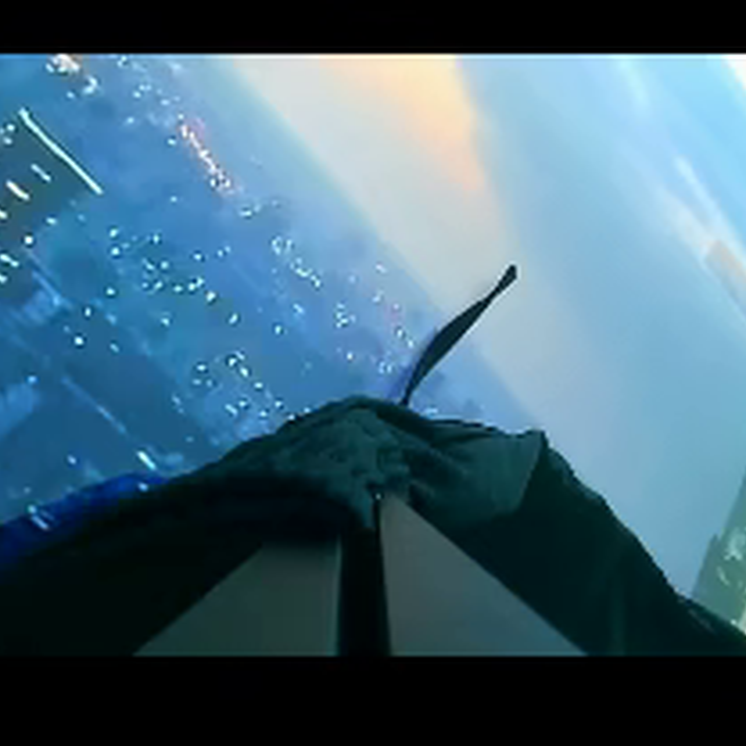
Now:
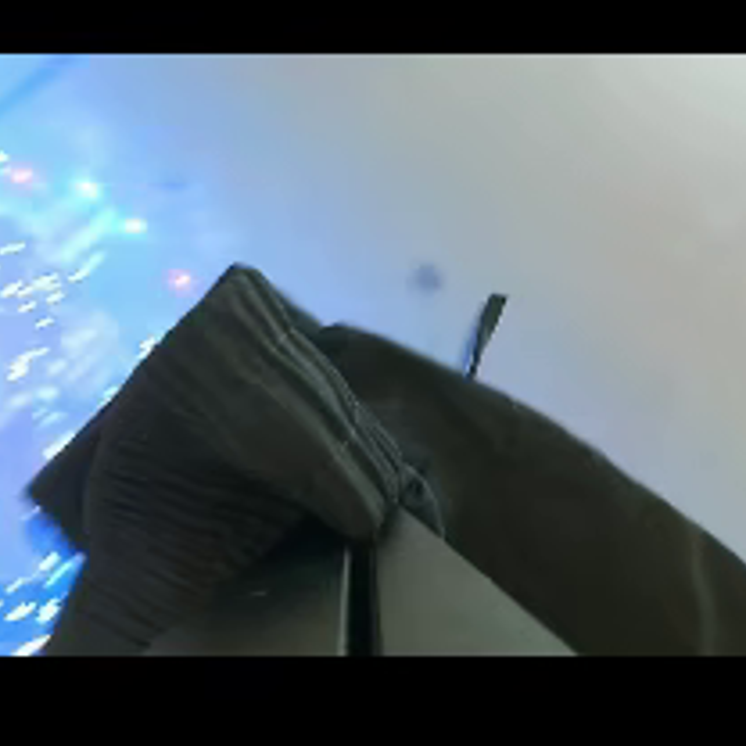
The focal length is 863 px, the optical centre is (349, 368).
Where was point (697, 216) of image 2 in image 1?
[710, 152]
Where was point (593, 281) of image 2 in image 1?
[610, 201]
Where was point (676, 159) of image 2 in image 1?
[694, 91]
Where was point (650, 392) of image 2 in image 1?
[658, 321]
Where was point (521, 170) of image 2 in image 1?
[547, 76]
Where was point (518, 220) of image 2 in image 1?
[541, 127]
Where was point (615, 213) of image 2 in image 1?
[634, 136]
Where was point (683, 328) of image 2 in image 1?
[691, 261]
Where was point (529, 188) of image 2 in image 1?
[553, 96]
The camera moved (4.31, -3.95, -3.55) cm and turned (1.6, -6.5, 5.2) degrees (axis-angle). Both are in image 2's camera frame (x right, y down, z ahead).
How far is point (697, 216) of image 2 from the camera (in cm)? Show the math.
In image 1: (710, 152)
Lens distortion: small
With the camera's turn undone = (710, 152) rotated by (-1.6, 6.5, -5.2) degrees = (806, 128)
Parallax in x = 806 - 697 = 109 px
Pixels from centre = 806 - 349 = 457 px
Depth = (focal length · move right - pixels from centre · move ahead) / parallax = (863 · 4.31 - 457 · (-3.55)) / 109 = (3719.53 - (-1622.35)) / 109 = 5341.88 / 109 = 49.0 cm
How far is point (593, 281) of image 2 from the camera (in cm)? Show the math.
In image 1: (610, 201)
Lens distortion: small
With the camera's turn undone = (610, 201) rotated by (-1.6, 6.5, -5.2) degrees = (703, 191)
Parallax in x = 703 - 593 = 110 px
Pixels from centre = 703 - 349 = 354 px
Depth = (focal length · move right - pixels from centre · move ahead) / parallax = (863 · 4.31 - 354 · (-3.55)) / 110 = (3719.53 - (-1256.7)) / 110 = 4976.23 / 110 = 45.2 cm
